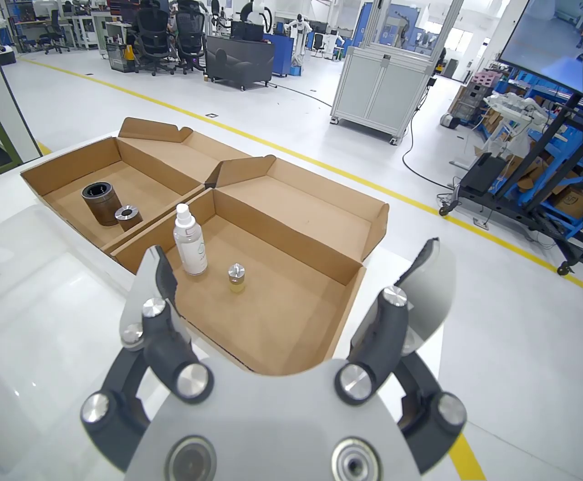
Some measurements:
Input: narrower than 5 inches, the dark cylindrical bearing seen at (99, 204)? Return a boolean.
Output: True
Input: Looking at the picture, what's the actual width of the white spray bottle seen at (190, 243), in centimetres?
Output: My estimate is 4.0 centimetres.
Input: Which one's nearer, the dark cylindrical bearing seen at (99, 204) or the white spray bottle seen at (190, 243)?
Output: The white spray bottle is nearer the lens.
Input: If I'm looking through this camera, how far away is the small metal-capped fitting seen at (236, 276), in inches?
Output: Close to 13.3 inches.
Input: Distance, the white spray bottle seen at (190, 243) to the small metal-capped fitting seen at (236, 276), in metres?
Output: Roughly 0.083 metres in a straight line.
